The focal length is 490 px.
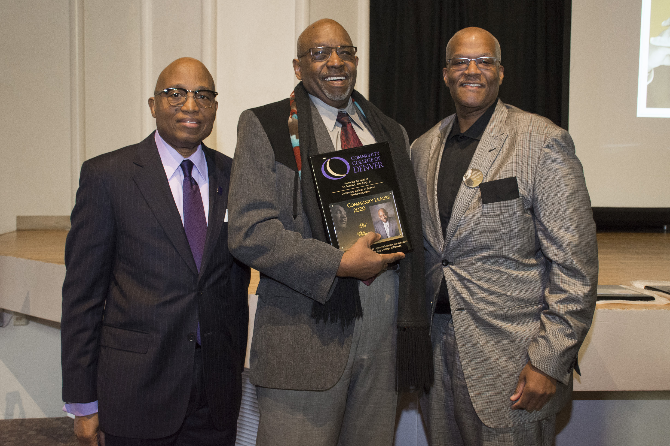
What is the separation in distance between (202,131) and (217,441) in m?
0.95

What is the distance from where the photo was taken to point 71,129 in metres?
4.41

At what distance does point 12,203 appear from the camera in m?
4.44

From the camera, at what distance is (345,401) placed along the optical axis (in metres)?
1.44

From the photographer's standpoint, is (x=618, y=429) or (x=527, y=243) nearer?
(x=527, y=243)

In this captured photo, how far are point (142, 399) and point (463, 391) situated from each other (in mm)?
932

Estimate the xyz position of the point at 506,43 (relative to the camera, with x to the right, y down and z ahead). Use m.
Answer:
(1.64, -1.72, 4.69)

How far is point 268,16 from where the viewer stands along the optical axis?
3.79 metres

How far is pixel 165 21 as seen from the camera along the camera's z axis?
404cm

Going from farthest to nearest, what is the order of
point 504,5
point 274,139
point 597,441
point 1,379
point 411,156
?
point 504,5 → point 1,379 → point 597,441 → point 411,156 → point 274,139

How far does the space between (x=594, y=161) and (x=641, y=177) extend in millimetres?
470

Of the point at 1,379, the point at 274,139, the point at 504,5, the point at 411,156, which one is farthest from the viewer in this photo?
the point at 504,5

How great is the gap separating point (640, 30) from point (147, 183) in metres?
4.64

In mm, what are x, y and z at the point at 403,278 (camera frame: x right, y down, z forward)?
(202, 164, 1448)

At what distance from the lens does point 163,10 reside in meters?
4.03

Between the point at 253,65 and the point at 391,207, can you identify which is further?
the point at 253,65

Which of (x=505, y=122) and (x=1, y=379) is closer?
(x=505, y=122)

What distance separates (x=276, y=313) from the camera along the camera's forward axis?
1380 millimetres

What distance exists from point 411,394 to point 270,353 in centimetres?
107

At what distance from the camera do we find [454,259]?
1.49m

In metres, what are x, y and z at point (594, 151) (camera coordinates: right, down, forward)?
(2.46, -0.68, 4.63)

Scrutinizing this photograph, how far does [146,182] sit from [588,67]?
4.42 meters

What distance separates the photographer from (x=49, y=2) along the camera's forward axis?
4320 mm
